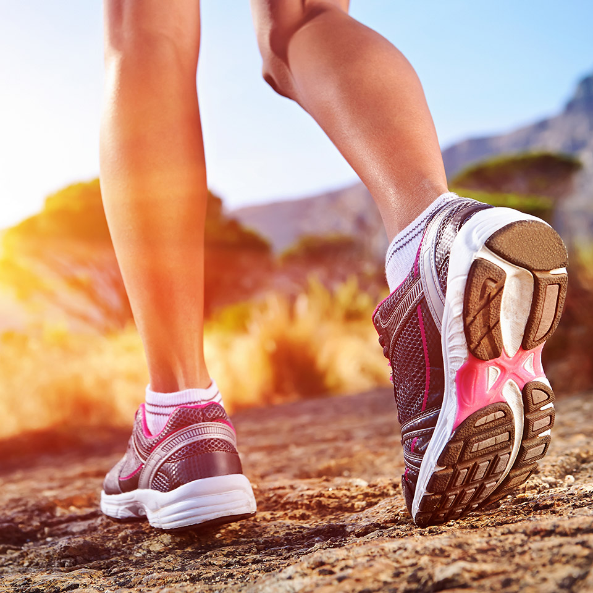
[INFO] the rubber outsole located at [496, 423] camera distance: 65.6 cm
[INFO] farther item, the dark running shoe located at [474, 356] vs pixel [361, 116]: pixel [361, 116]
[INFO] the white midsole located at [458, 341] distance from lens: 64.4 cm
